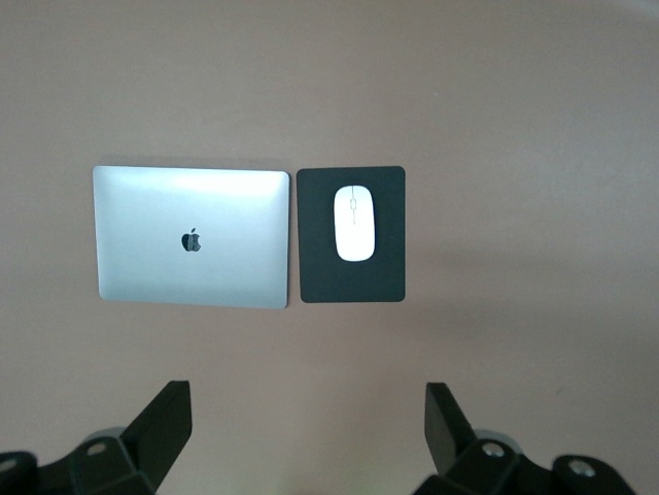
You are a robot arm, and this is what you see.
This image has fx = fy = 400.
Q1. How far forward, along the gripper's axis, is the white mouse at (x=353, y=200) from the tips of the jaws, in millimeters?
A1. That'd be 436 millimeters.

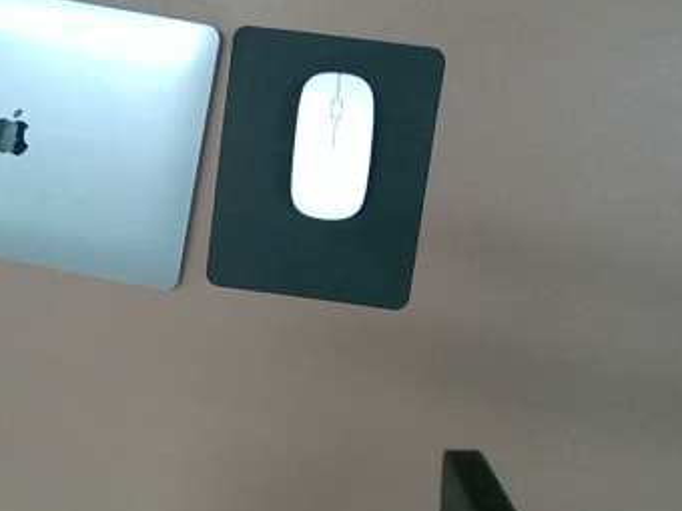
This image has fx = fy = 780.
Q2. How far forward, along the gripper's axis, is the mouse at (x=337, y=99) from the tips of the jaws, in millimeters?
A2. That'd be 433 millimeters.

